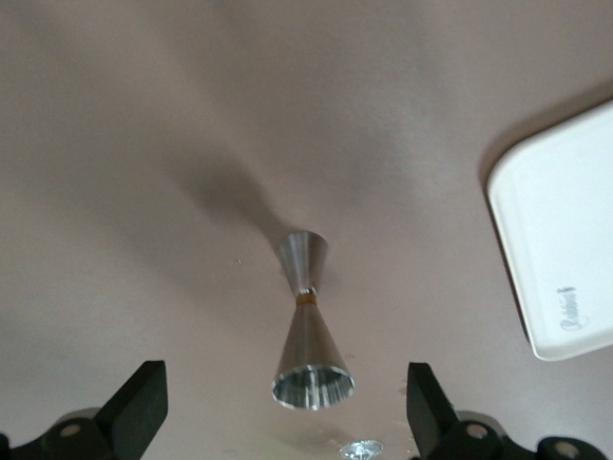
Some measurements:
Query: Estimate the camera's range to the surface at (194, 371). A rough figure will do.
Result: About 42 centimeters
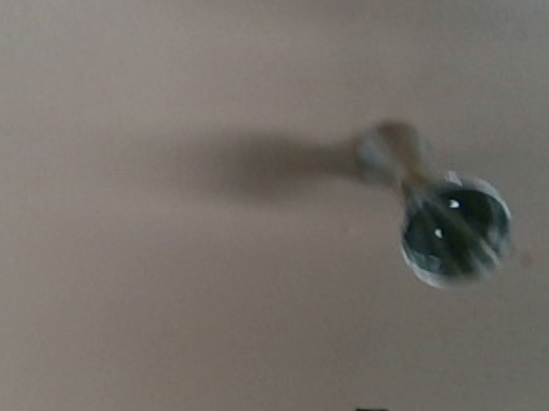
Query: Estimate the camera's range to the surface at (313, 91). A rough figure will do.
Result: About 42 centimeters
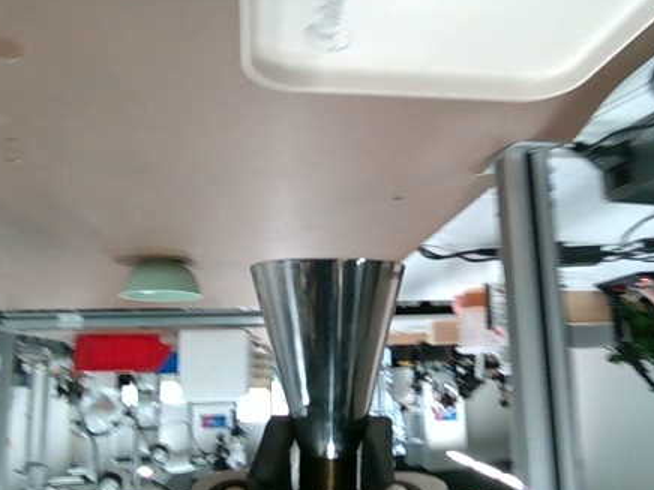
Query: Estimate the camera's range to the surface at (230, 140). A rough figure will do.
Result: About 50 centimeters
